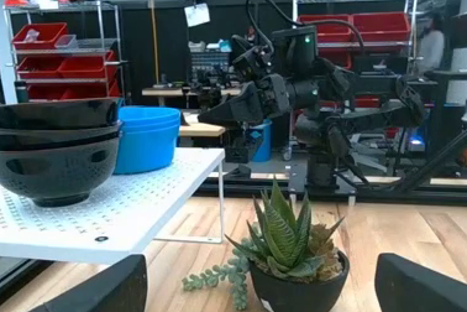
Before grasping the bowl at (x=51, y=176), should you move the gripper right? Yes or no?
No.

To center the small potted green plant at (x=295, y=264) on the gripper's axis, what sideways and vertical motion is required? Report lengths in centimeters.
Right by 5.2 cm, down by 12.5 cm.

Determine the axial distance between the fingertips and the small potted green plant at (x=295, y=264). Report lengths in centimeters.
24.1 cm.

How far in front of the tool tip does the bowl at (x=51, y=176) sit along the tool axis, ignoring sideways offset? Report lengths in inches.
7.8 in.

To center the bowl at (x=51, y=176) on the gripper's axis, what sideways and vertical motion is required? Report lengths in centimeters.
Left by 14.7 cm, down by 2.7 cm.

